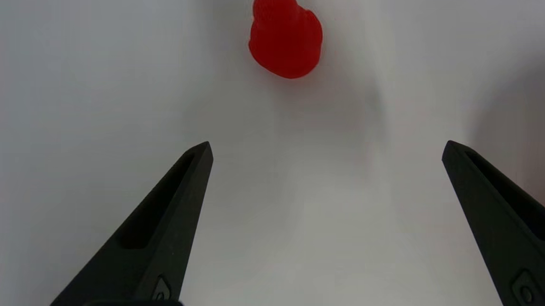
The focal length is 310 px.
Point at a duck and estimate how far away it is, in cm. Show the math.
Pixel: (285, 35)
Opposite edges: (250, 30), (322, 38)
Apparent span = sqrt((322 - 250)**2 + (38 - 30)**2) = 72 px
Actual span ~ 4.5 cm
Depth = focal length * actual span / apparent span = 310 * 4.5 / 72 = 19.4 cm
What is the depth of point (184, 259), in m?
0.091
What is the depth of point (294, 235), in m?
0.203
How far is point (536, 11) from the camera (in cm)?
20.9
